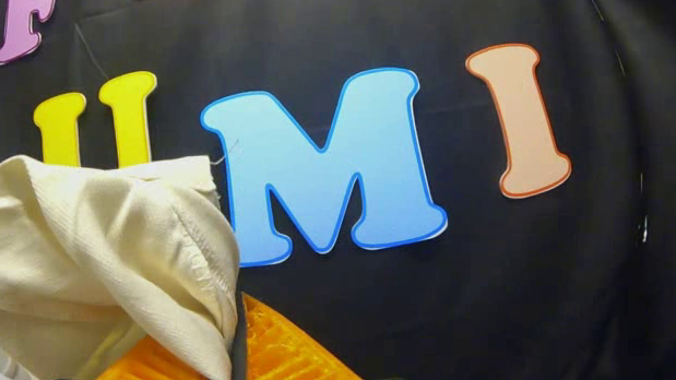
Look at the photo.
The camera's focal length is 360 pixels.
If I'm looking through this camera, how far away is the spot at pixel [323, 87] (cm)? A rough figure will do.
The depth is 55 centimeters.
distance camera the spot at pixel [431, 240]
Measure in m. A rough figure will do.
The spot at pixel [431, 240] sits about 0.56 meters away.
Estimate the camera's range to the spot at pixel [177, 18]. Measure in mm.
About 550 millimeters.
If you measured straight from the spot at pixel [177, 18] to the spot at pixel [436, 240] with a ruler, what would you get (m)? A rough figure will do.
The distance is about 0.67 meters.
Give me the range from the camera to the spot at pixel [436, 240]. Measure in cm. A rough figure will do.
The depth is 56 centimeters.
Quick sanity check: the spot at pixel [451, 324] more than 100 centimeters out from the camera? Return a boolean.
false
